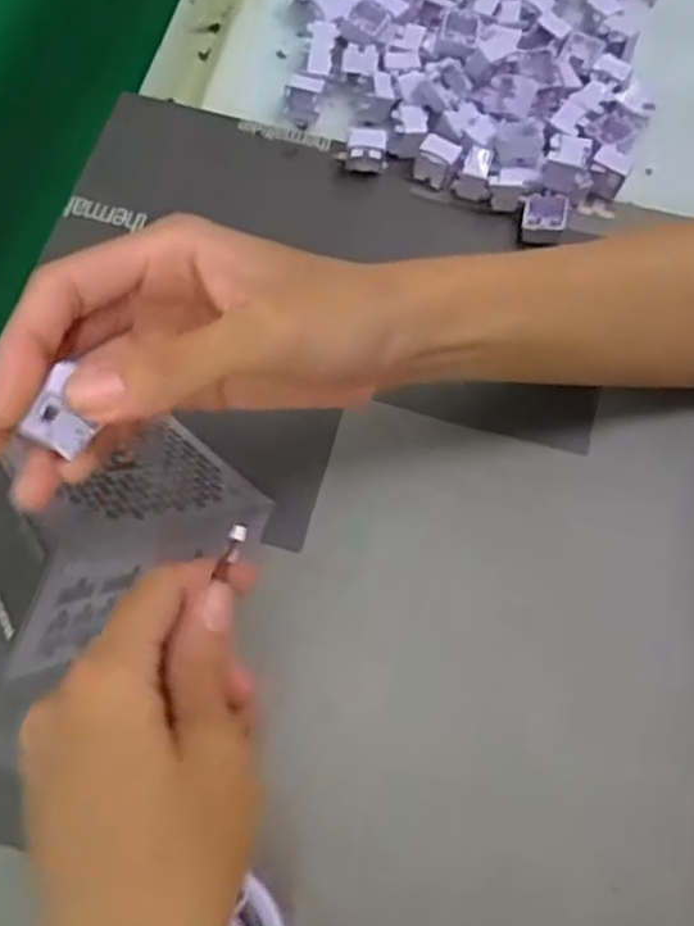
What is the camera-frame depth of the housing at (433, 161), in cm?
42.1
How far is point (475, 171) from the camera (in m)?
0.408
